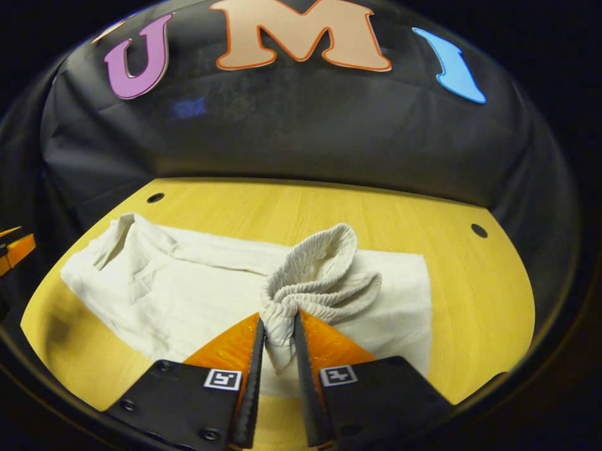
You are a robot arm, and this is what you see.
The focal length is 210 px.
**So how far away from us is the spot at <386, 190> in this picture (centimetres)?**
Around 48.9cm.

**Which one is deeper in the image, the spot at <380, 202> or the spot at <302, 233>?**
It would be the spot at <380, 202>.

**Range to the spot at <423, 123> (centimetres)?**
Close to 34.8cm.

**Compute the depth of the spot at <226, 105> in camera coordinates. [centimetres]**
I'd say 37.3cm.

